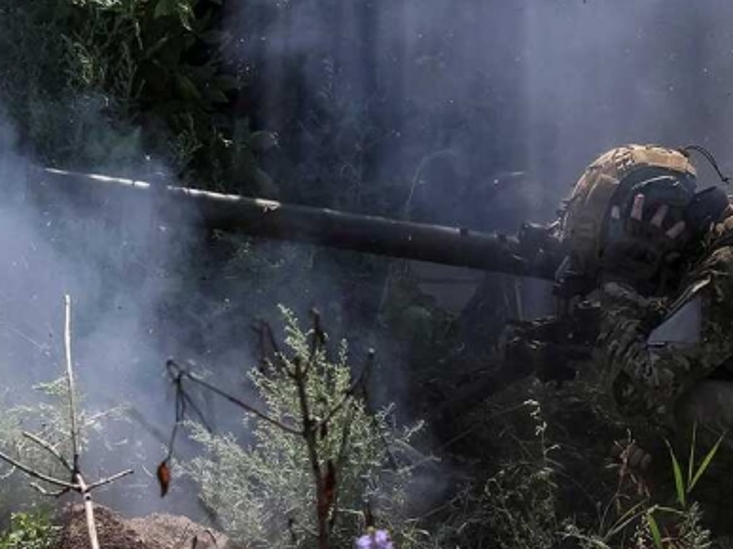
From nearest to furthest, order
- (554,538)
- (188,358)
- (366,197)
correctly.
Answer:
(554,538) < (188,358) < (366,197)

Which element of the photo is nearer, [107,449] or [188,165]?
[107,449]

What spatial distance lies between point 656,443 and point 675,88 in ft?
8.08

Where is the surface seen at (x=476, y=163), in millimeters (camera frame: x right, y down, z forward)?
(632, -636, 6844)

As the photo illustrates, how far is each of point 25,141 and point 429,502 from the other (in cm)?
265

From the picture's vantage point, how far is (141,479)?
470 centimetres

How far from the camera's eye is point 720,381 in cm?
478

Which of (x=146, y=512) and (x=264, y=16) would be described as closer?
(x=146, y=512)

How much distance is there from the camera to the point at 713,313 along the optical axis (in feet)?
15.0

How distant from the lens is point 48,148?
5775 mm

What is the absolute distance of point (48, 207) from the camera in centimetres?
552

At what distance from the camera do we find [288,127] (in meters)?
6.78

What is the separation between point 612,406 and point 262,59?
3.04 m

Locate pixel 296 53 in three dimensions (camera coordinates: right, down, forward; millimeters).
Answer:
(-402, -1261, 6818)

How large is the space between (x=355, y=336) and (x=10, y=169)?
1.83 metres

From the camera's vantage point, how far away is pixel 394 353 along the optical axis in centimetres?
575

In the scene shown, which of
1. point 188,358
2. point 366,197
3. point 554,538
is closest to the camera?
point 554,538

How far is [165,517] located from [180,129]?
2652 millimetres

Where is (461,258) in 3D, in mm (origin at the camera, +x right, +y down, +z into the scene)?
(434, -73, 5433)

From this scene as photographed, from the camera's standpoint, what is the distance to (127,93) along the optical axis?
6.01m

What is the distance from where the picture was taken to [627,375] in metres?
4.71

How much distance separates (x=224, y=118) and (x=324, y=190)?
68 centimetres

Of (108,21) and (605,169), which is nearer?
(605,169)
